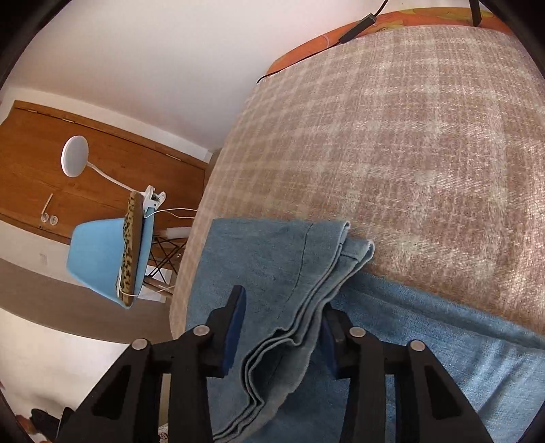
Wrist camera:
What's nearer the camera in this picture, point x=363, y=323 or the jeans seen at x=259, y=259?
point x=363, y=323
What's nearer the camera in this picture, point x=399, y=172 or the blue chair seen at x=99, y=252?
point x=399, y=172
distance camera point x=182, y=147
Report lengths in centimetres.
141.7
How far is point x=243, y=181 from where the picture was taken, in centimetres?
26.2
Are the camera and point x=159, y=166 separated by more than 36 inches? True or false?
true
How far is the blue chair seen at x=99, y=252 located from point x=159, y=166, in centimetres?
79.7
